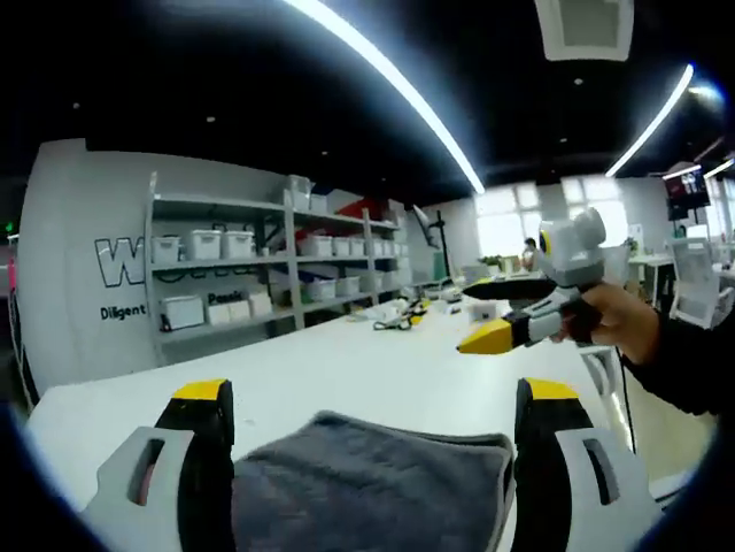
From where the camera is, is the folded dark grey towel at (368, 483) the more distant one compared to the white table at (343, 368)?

no

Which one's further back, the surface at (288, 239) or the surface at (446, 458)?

surface at (288, 239)

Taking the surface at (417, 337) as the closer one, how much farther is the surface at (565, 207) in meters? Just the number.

3.51

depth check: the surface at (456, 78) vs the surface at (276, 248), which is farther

surface at (276, 248)

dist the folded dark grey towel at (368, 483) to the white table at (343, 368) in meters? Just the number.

0.44

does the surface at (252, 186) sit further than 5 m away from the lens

no

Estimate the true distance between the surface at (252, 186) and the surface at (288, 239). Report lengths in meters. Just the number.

1.10

